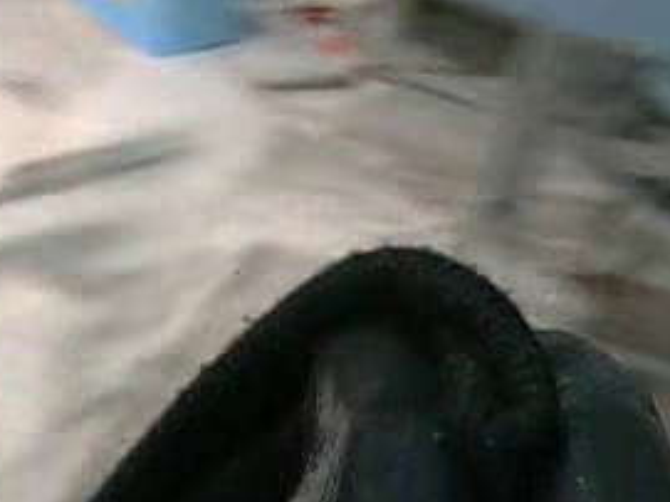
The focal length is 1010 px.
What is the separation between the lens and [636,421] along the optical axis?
7.3cm

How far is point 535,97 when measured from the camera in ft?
2.680

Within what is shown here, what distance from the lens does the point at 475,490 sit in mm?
69

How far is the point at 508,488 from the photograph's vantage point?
68mm

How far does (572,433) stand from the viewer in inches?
2.79

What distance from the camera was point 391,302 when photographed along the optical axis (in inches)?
3.49

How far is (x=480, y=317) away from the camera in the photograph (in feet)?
0.259

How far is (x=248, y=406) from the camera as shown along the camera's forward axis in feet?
0.340
